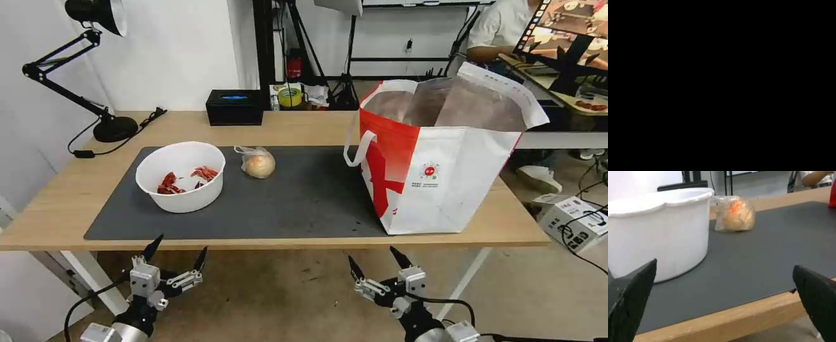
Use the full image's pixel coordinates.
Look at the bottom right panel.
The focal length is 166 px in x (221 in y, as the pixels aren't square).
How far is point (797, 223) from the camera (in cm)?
45.2
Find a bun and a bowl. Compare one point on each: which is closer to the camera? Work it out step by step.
Bun: pixel (735, 214), depth ≈ 42.2 cm
Bowl: pixel (649, 232), depth ≈ 23.9 cm
Depths: 23.9 < 42.2
Closer to the camera: bowl
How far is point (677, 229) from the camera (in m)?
0.252
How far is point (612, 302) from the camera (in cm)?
8.3
